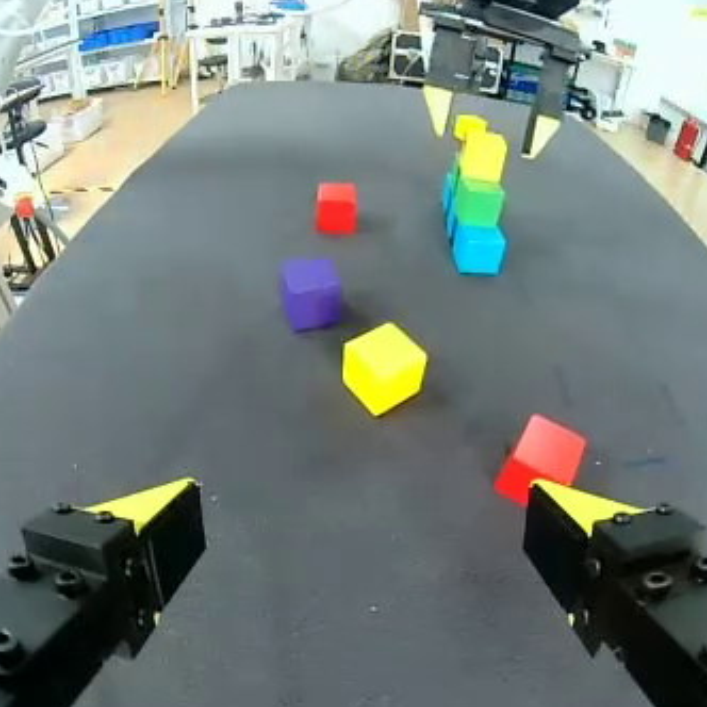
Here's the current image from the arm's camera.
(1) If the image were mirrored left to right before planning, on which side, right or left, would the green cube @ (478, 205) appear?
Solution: Left.
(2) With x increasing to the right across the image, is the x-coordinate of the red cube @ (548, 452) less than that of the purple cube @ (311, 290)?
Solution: No.
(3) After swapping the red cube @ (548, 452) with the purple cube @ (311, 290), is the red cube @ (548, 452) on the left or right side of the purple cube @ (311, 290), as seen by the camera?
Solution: Left.
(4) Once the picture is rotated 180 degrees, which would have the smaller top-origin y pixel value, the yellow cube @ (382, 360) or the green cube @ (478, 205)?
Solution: The yellow cube.
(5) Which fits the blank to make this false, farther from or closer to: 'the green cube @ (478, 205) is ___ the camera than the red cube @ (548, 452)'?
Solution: Closer to.
